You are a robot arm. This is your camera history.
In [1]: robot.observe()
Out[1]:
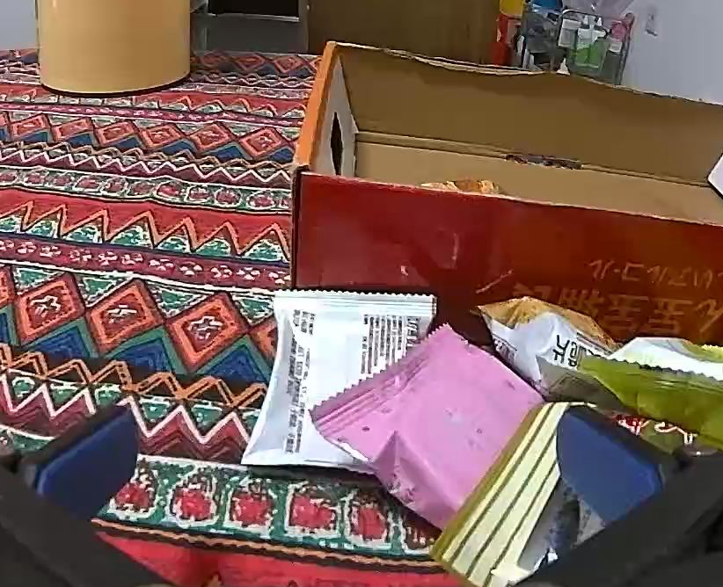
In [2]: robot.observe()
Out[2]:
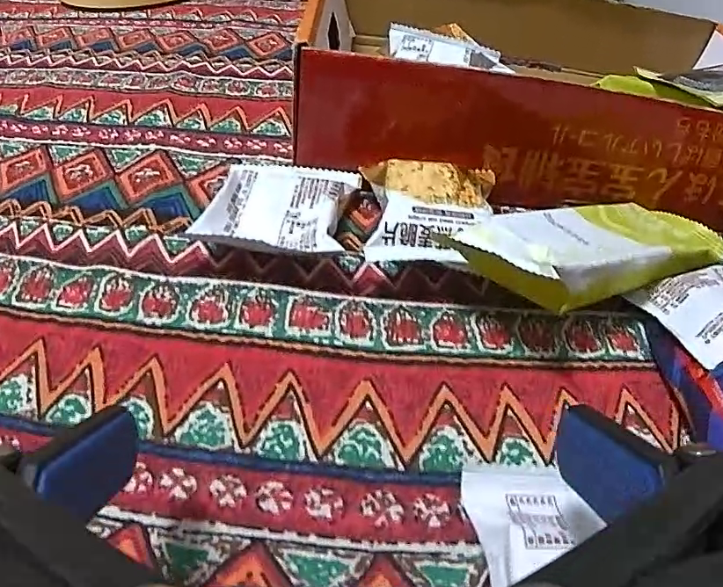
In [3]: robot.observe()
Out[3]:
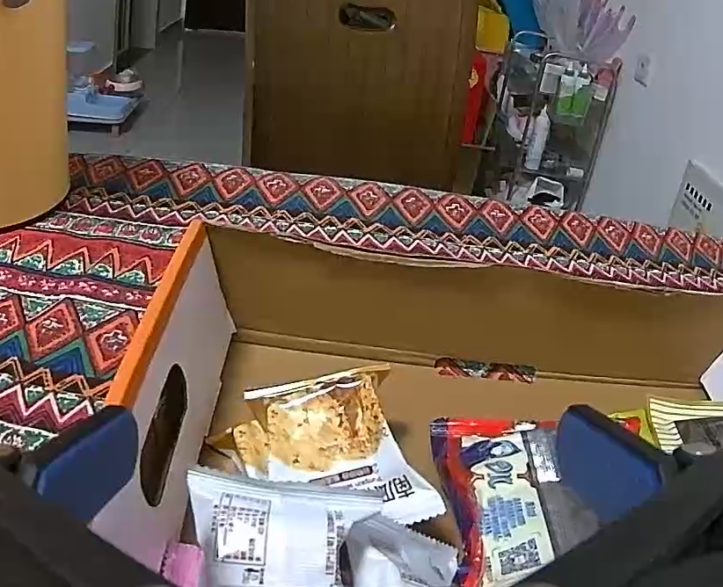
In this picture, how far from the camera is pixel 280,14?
Approximately 93.4 cm.
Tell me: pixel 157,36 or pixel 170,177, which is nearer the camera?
Pixel 170,177.
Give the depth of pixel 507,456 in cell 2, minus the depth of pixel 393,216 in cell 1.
-4.0 cm.
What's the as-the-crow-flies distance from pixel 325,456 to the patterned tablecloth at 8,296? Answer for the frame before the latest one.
Approximately 13.9 cm.
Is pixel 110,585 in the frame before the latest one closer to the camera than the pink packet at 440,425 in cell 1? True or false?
True.
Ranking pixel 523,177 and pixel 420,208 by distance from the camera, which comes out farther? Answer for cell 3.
Pixel 523,177.
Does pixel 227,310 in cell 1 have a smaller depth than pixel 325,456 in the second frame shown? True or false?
False.
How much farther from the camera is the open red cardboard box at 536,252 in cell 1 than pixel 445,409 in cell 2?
3.3 cm.
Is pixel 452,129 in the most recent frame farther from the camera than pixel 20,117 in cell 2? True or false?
True.
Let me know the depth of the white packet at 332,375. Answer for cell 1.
Approximately 21.8 cm.
